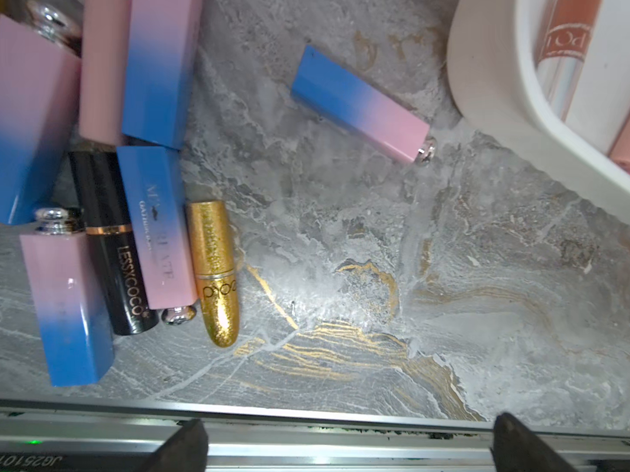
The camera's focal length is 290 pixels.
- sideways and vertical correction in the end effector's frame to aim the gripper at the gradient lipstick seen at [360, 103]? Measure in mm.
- right 5 mm and up 89 mm
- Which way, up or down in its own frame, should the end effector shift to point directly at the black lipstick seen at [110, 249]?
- up
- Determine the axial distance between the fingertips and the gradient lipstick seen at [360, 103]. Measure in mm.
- 93 mm
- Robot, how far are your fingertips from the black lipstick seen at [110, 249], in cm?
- 12.5 cm
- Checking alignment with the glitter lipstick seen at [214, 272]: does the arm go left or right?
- left
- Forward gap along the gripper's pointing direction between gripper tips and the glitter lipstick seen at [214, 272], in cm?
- 6.3 cm
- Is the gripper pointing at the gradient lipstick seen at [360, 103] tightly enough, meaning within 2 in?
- no
